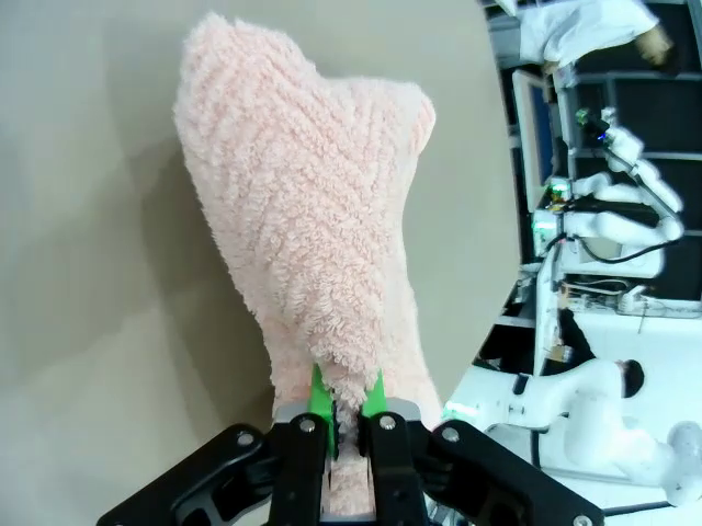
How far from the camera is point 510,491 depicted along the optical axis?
3.18 inches

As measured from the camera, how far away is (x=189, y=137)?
138mm

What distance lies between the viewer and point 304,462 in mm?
94

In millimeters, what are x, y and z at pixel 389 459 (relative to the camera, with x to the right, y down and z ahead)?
(10, 48, 93)

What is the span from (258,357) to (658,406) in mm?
3595

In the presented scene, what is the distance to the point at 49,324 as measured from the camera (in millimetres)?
135

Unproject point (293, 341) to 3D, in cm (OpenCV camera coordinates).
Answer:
(-2.0, 2.6, 14.1)

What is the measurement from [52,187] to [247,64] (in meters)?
0.097

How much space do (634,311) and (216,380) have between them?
187.47 inches

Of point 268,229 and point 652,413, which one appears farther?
point 652,413

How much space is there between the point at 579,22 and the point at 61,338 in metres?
1.846

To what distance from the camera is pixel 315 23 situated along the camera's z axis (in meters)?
0.260

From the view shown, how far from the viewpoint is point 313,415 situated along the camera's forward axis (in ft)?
0.367

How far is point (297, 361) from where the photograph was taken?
141 millimetres

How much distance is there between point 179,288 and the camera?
190 mm

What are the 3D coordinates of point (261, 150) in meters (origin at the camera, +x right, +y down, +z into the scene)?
(-0.032, -0.044, 0.140)

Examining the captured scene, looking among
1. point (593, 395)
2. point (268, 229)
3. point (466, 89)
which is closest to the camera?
point (268, 229)

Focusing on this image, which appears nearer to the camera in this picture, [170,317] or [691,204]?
[170,317]

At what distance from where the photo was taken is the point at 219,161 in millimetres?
139

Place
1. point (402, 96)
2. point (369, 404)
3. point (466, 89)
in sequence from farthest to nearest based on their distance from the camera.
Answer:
point (466, 89), point (402, 96), point (369, 404)

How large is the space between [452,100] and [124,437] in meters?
0.511

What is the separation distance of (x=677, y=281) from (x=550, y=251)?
9.983 feet

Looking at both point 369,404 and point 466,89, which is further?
point 466,89
